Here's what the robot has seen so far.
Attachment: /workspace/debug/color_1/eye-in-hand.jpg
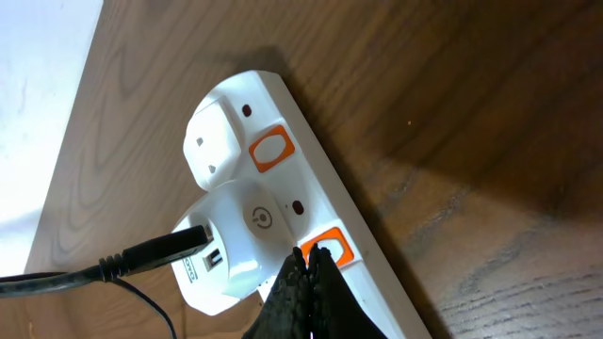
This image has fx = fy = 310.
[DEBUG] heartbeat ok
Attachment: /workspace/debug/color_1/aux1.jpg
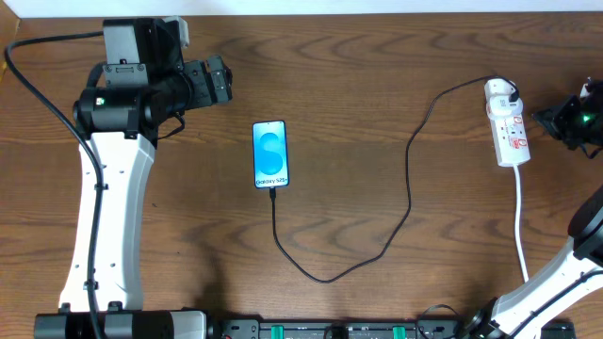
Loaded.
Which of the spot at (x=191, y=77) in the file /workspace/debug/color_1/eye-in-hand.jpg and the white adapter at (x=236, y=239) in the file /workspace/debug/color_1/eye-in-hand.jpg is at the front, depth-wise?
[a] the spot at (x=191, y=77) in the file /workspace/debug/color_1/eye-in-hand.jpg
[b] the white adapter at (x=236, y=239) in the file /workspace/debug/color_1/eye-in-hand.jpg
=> b
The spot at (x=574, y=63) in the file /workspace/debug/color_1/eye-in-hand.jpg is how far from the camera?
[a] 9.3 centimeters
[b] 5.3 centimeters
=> a
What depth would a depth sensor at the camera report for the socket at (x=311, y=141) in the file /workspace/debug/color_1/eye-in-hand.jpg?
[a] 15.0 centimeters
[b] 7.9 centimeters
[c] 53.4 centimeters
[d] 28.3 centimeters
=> a
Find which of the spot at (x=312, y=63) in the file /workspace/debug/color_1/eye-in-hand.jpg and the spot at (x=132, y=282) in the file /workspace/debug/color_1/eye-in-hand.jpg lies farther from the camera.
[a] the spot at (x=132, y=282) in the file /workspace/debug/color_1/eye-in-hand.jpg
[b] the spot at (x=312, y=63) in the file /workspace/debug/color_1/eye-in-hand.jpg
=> a
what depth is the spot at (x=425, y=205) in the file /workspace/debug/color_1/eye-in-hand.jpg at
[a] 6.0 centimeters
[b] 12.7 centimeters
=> b
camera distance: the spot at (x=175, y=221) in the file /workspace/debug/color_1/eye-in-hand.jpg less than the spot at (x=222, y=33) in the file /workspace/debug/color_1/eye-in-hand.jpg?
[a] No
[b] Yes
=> a
